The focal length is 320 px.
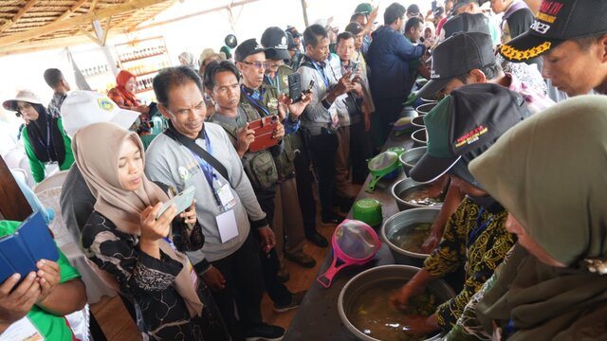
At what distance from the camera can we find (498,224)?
911 mm

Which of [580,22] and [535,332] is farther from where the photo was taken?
[580,22]

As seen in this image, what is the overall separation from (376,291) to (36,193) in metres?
2.65

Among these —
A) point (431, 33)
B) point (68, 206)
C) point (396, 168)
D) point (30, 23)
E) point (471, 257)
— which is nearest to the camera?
point (471, 257)

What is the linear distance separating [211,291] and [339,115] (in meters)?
2.16

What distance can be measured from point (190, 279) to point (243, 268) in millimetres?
484

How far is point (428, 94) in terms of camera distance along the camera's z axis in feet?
5.44

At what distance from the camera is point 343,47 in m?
3.52

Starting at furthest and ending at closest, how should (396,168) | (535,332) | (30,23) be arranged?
1. (30,23)
2. (396,168)
3. (535,332)

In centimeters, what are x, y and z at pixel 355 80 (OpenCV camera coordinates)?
(49, -85, 297)

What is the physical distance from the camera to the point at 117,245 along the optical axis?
46.3 inches

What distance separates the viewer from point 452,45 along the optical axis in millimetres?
1545

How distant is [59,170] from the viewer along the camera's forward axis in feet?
10.2

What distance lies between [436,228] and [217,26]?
1551 centimetres

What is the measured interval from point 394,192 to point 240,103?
124 cm

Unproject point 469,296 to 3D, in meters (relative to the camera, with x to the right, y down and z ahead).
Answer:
(0.49, 0.37, 0.93)

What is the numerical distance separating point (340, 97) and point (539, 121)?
113 inches

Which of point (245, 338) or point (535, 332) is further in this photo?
point (245, 338)

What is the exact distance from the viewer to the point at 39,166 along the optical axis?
3.13 metres

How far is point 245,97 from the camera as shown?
2.29m

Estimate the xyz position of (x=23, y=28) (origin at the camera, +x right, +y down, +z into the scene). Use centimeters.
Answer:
(-749, -379, 842)

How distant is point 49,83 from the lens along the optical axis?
3.62 meters

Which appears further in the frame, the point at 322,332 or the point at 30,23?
the point at 30,23
